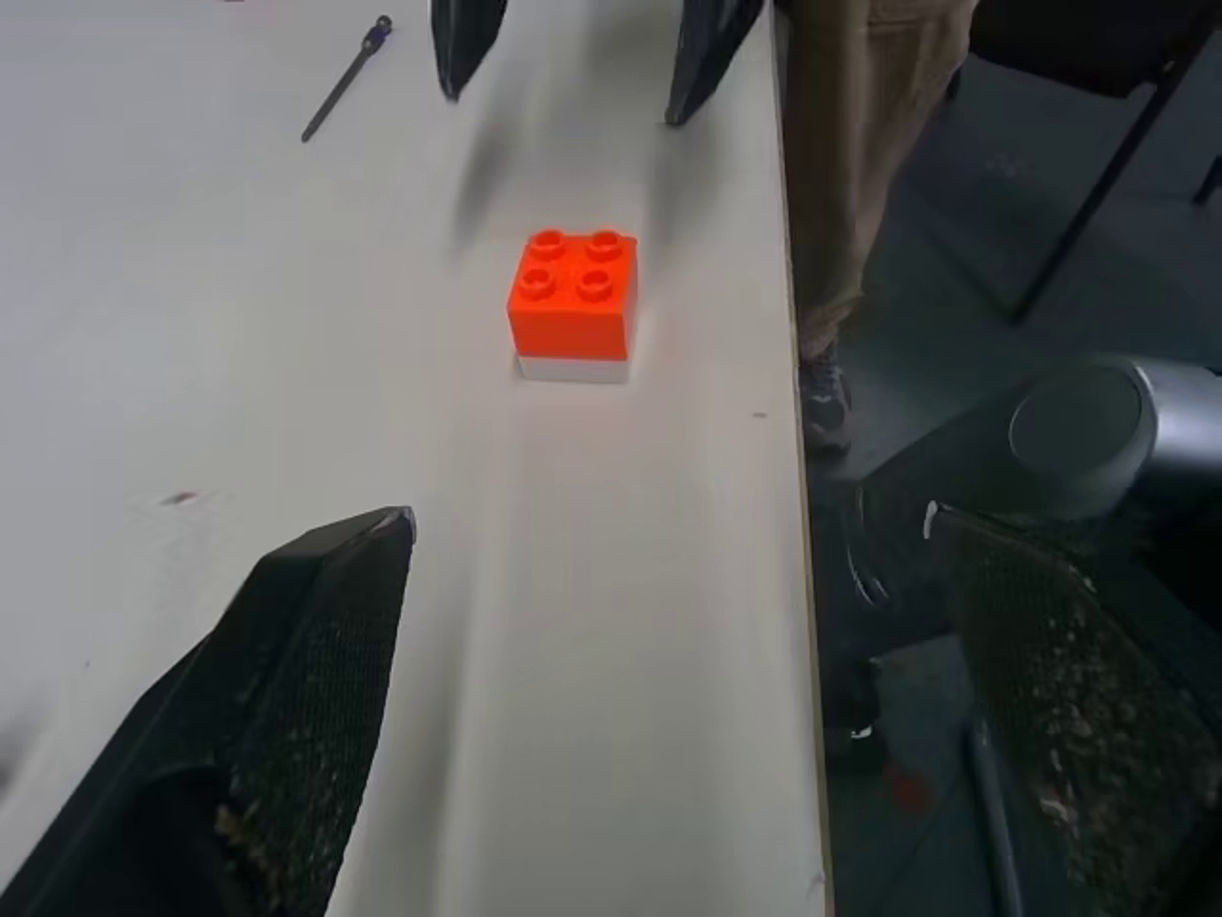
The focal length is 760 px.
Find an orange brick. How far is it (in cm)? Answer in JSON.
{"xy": [575, 285], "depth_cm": 19.5}
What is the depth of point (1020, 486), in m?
0.34
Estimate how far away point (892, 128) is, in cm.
84.4
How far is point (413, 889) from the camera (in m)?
0.14
